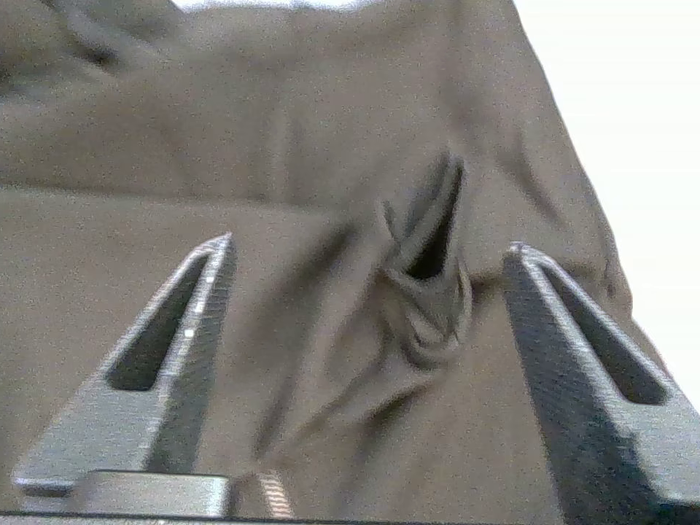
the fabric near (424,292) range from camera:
11.2 in
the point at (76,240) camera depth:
10.1 in
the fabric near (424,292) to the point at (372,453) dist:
3.8 in
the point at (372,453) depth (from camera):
10.3 in
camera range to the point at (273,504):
9.8 in
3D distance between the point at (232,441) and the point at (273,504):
1.5 in
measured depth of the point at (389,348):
11.2 in
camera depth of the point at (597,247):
12.3 in
